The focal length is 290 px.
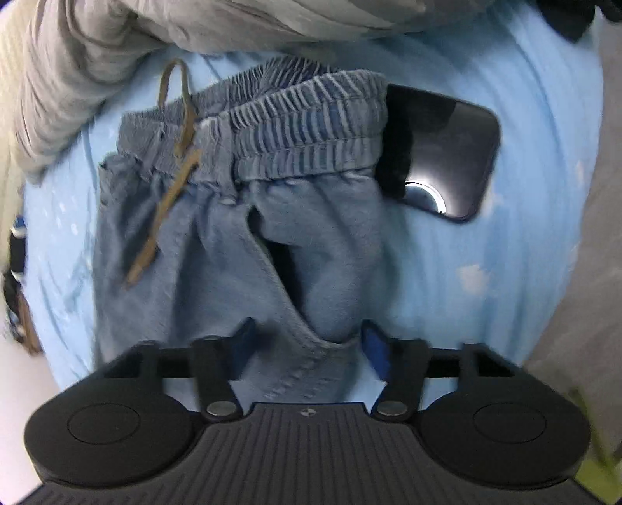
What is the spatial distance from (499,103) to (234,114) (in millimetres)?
142

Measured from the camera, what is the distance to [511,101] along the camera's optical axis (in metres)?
0.110

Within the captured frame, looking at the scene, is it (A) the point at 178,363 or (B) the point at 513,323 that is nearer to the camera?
(A) the point at 178,363

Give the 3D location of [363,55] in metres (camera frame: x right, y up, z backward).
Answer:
(0.034, 0.123, -0.146)

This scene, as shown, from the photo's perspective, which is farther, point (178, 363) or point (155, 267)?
point (155, 267)

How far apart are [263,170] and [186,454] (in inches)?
4.75

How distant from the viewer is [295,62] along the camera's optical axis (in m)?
0.144

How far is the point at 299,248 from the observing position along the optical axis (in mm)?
132

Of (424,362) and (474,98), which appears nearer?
(424,362)

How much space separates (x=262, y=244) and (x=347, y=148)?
0.058 m

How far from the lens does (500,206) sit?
0.119 m

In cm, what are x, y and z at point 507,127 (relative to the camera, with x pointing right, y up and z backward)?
(10.3, 6.6, -11.3)

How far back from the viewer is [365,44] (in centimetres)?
14.5

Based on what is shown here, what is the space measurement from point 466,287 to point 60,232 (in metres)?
0.667

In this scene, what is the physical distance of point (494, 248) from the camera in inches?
4.78

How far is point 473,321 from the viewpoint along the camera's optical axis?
126 millimetres

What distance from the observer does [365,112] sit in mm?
107

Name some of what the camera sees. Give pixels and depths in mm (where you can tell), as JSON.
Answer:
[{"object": "bunched grey cloth", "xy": [117, 47], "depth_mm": 208}, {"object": "elastic waistband", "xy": [296, 128], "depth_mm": 120}, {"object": "tan drawstring", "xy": [171, 194]}, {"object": "dark phone", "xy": [447, 155], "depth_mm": 129}]
